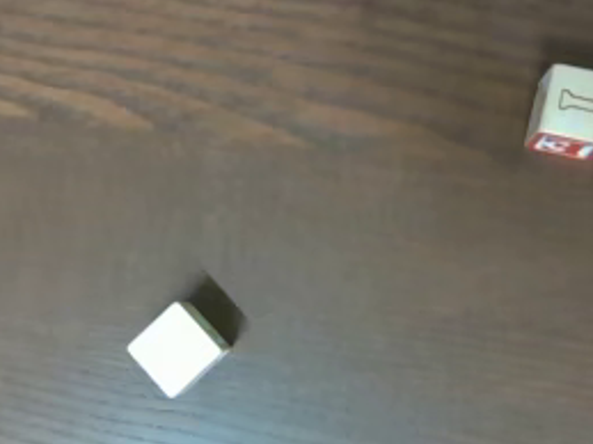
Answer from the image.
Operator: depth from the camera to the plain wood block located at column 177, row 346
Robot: Estimated at 32 cm.
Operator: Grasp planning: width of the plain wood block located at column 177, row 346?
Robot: I'd say 3 cm.
